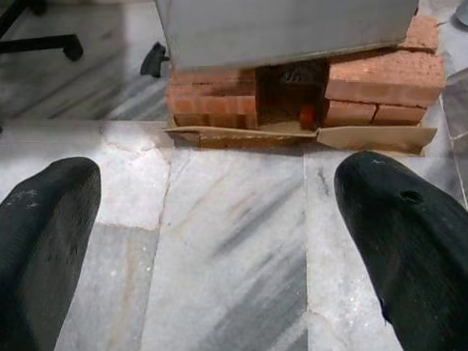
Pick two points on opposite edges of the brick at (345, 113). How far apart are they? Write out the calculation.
Actual span ≈ 9.1 cm
Edges: (326, 113), (374, 113)
Apparent span = 374 - 326 = 48 px
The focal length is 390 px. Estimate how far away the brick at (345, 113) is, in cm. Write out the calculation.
Depth = focal length · actual span / apparent span = 390 · 9.1 / 48 = 73.9 cm
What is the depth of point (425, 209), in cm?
6.9
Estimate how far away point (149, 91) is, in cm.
103.3
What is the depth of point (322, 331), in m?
0.686
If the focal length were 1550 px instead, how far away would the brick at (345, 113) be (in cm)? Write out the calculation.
Depth = focal length · actual span / apparent span = 1550 · 9.1 / 48 = 293.9 cm
